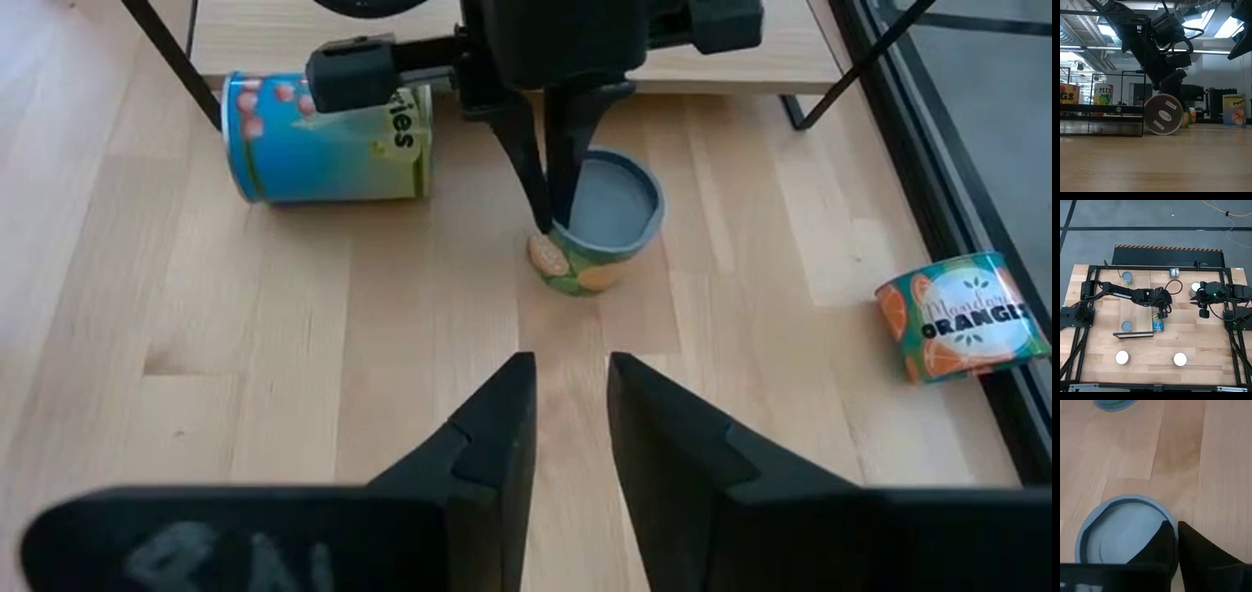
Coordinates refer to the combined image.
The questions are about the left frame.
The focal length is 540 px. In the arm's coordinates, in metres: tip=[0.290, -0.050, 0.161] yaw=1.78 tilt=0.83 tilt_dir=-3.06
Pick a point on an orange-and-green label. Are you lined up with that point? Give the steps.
Orange-and-green label: at (601, 222)
Spot straight below the gripper: (502, 494)
Gap right in the picture ≈ 0.043 m
Gap up in the picture ≈ 0.126 m
Picture right, in the arm's axes = (cos(yaw), sin(yaw)) = (cos(1.78), sin(1.78)) = (-0.208, 0.978)
Picture up, in the arm's axes = (-sin(yaw), cos(yaw)) = (-0.978, -0.208)
Move = gap right × picture right + gap up × picture up = 0.043 × (-0.208, 0.978) + 0.126 × (-0.978, -0.208) = (-0.132, 0.016) m
Goal = tip + move = (0.290, -0.050) + (-0.132, 0.016) = (0.158, -0.034) m
Distance to move = √((-0.132)² + 0.016²) = 0.133 m
Lined up (within 0.02 m)? 0.133 ≥ 0.02, so no
